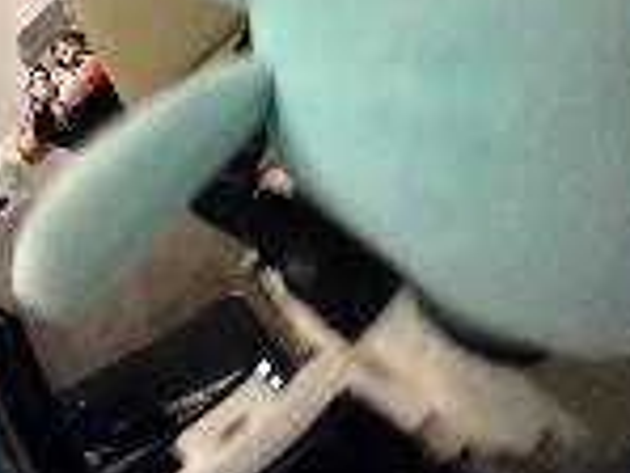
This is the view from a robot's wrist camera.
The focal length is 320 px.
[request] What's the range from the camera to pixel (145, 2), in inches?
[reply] 17.8 inches.
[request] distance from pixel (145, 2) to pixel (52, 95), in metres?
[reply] 0.820 metres.
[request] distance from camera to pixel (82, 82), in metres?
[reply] 0.792 metres.
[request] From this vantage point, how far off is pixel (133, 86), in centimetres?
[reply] 45.1 centimetres.
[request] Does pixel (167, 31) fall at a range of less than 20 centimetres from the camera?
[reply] No.
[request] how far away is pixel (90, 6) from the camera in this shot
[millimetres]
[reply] 477 millimetres.
